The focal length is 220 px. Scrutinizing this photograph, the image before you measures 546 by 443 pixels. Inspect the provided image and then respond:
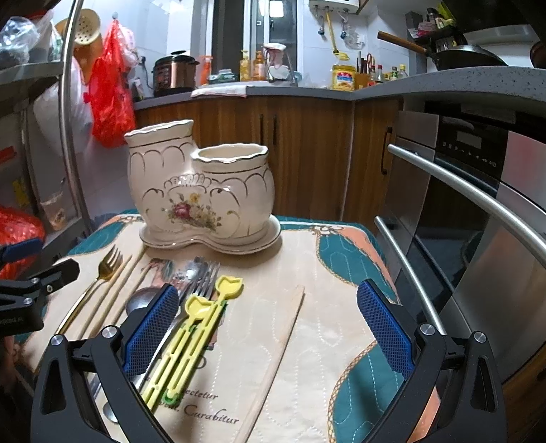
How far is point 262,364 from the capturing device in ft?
0.450

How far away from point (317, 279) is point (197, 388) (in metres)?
0.154

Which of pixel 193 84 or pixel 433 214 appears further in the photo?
pixel 193 84

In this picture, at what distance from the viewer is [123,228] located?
0.964 ft

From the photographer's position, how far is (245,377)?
127 millimetres

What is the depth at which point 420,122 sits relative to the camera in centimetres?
38.8

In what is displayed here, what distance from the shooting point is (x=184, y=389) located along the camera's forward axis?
0.368 ft

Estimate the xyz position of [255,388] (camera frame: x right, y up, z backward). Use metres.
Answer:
(-0.011, -0.114, -0.119)

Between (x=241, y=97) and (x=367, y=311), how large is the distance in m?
1.059

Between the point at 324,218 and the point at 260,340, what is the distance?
109.3cm

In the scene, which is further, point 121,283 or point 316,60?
point 316,60

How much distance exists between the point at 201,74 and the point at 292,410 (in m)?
1.870

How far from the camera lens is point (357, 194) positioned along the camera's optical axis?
2.954 feet

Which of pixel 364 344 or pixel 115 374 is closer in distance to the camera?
pixel 115 374

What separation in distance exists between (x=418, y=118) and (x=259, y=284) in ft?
1.636

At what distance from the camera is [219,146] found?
0.818ft

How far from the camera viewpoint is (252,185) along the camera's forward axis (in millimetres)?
209

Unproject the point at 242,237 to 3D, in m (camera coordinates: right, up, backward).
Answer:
(-0.032, -0.017, -0.235)

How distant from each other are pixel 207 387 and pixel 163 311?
0.079 m

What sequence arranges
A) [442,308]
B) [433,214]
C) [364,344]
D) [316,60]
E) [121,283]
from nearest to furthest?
1. [364,344]
2. [121,283]
3. [442,308]
4. [433,214]
5. [316,60]

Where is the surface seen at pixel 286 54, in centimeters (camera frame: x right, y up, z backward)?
(9.4, 109.0, -114.2)

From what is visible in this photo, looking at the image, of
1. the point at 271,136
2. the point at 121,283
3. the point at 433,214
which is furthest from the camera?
the point at 271,136

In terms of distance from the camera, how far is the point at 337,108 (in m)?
0.919
